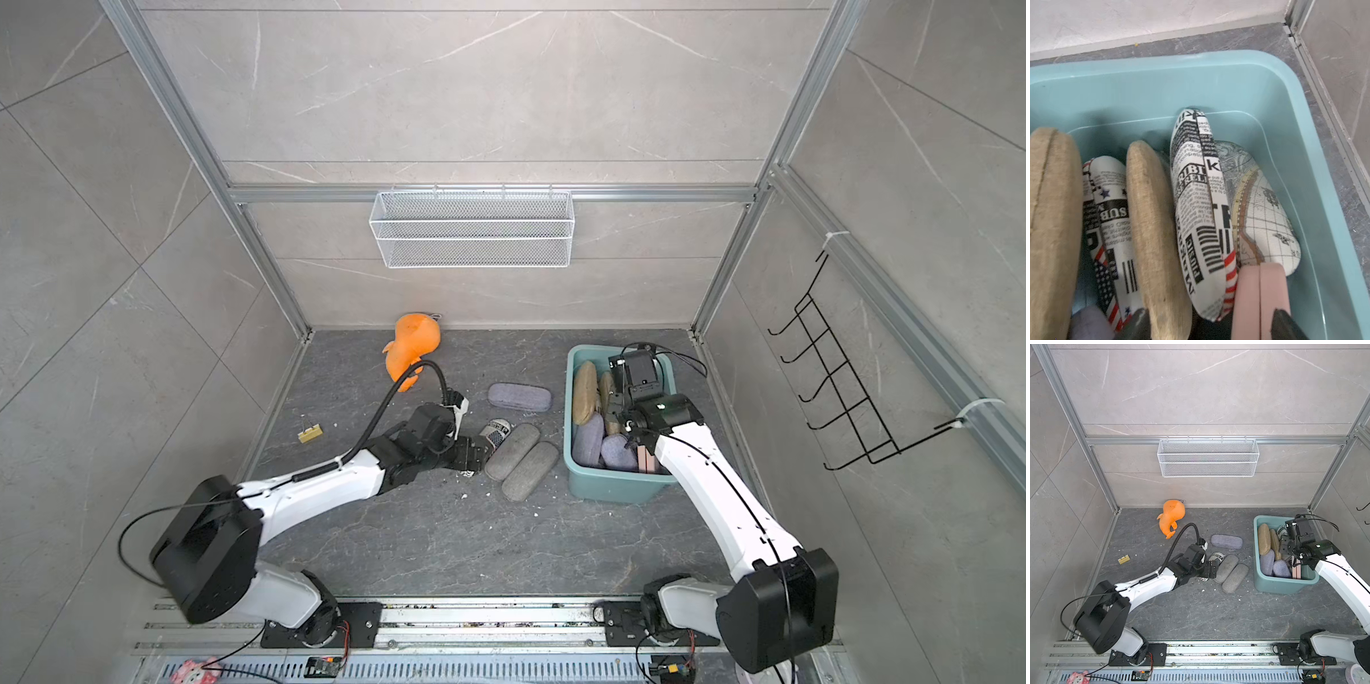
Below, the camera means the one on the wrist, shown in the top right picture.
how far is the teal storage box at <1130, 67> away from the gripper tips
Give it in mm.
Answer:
168 mm from the fingertips.
